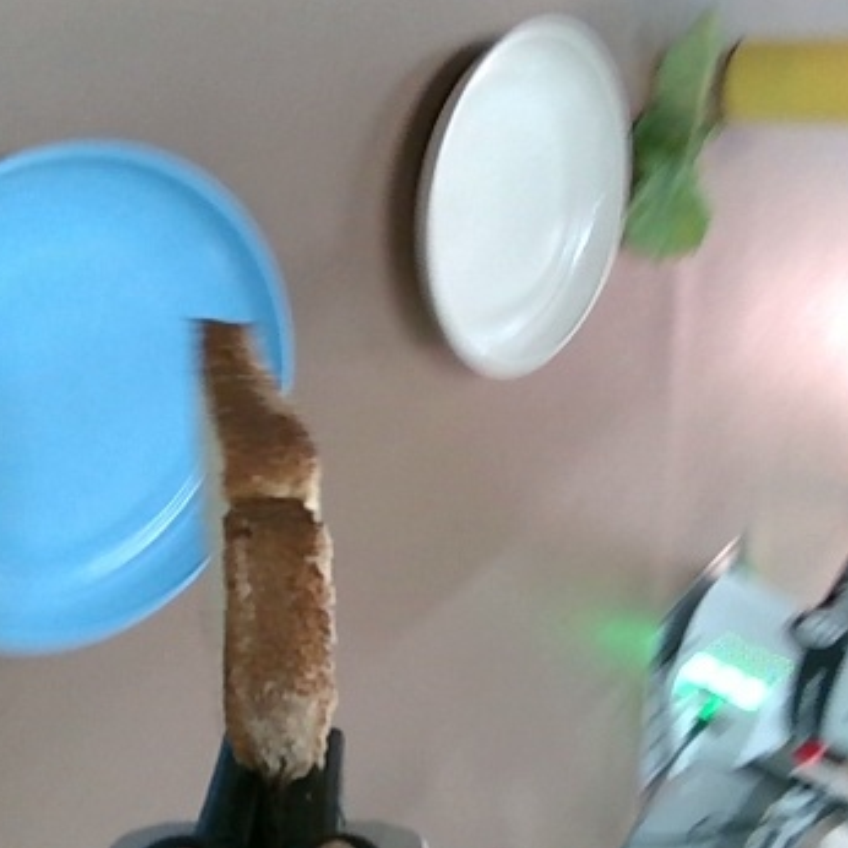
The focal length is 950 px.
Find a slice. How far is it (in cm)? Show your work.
Position in the image: (278, 599)
Edges: (222, 555), (332, 547)
Size in the image = sqrt((332 - 222)^2 + (555 - 547)^2) = 110 px
True size: about 1.7 cm
Depth = focal length * true size / size in the image = 950 * 1.7 / 110 = 14.7 cm
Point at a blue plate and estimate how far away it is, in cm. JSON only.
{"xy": [8, 403], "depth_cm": 36.4}
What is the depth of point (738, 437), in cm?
97.6
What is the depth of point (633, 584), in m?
0.864
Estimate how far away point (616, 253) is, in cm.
64.3
